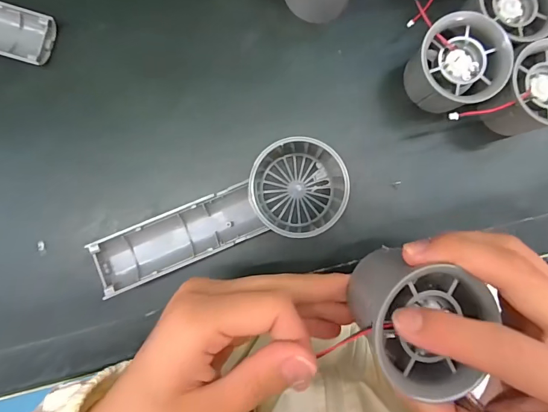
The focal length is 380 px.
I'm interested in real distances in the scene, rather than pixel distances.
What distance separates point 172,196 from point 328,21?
6.74 inches

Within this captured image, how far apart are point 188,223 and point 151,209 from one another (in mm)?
40

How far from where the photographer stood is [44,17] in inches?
10.10

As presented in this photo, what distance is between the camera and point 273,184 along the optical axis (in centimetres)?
26.6

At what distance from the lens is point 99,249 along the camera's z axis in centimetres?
24.2

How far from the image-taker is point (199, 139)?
272mm

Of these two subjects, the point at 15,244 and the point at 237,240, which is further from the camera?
the point at 15,244

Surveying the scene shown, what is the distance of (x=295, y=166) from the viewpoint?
265 millimetres

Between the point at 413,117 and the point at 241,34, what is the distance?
14.4cm

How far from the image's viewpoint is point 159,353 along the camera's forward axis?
0.170 m

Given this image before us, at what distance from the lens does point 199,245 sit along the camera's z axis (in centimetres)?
24.7

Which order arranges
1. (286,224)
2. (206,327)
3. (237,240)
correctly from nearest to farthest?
(206,327)
(237,240)
(286,224)

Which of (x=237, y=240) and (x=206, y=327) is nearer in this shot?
(x=206, y=327)

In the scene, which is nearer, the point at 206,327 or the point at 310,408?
the point at 206,327

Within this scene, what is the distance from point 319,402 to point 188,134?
0.201m

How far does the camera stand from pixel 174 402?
167 mm

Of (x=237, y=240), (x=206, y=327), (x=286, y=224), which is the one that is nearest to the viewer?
(x=206, y=327)

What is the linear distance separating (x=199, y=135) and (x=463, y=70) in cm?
18.6

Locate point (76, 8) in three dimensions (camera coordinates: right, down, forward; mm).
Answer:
(-138, -140, 263)

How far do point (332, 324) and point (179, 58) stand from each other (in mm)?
207

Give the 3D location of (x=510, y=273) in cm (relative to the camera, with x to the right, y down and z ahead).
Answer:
(9.6, 2.7, 14.7)

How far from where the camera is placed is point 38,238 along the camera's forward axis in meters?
0.275

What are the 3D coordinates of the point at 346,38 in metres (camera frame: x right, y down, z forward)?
(0.055, -0.126, 0.264)
